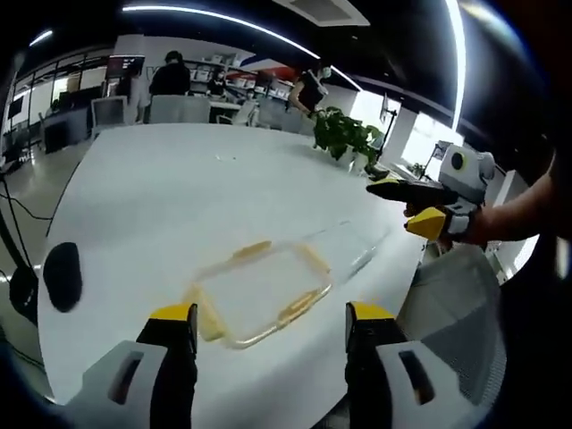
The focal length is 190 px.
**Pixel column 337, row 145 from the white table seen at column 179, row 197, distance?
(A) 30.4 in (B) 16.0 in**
(A)

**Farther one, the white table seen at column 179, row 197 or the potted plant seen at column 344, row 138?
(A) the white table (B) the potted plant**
(B)

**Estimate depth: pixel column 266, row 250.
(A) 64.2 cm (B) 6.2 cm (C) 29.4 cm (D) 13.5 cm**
(C)

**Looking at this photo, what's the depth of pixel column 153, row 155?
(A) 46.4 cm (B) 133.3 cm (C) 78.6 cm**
(A)

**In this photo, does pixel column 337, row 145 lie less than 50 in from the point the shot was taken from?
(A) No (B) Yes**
(B)

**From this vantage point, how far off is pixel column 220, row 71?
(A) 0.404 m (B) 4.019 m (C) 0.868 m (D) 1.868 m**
(B)

